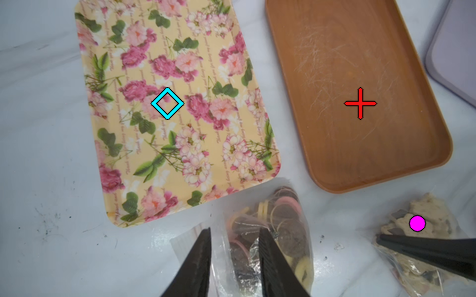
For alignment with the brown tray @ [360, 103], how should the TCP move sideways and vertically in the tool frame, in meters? 0.185 right and 0.028 up
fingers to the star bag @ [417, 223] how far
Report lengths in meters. 0.235
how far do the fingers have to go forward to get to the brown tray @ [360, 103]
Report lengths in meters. 0.184
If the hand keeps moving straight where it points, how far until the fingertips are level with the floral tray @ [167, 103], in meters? 0.160
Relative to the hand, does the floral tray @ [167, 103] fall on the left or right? left
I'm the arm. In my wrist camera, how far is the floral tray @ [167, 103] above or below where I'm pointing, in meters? 0.034 up
